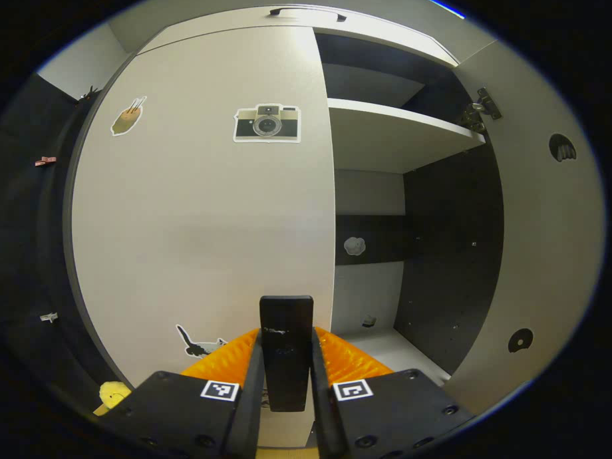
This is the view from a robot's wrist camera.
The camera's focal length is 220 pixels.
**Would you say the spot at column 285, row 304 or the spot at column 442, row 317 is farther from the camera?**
The spot at column 442, row 317.

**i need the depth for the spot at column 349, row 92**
35.3 cm.

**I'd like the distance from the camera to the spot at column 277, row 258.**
14.4 cm.

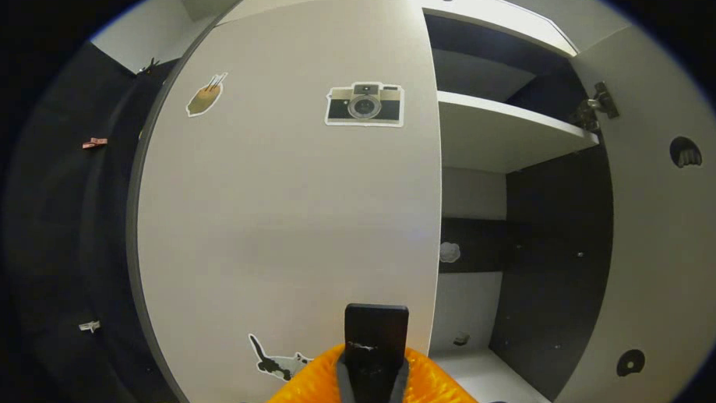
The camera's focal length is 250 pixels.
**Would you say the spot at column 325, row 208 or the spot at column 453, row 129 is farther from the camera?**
The spot at column 453, row 129.

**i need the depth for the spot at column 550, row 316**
25.8 cm.

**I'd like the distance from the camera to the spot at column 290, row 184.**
15.7 cm.

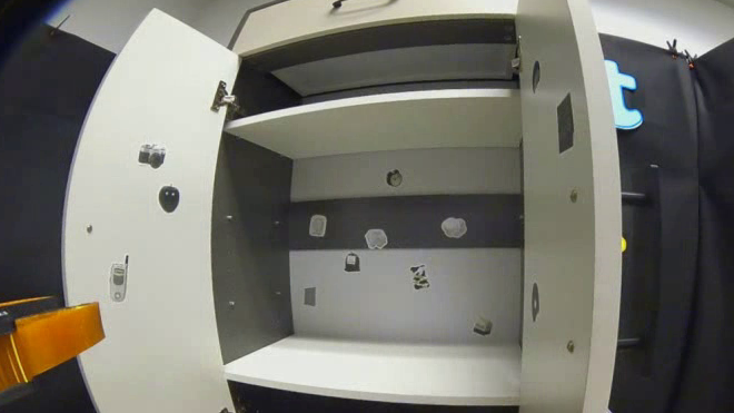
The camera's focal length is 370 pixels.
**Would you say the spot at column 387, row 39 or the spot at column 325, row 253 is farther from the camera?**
The spot at column 325, row 253.

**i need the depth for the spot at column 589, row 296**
13.7 cm.

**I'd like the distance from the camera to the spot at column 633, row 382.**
62.7 cm.

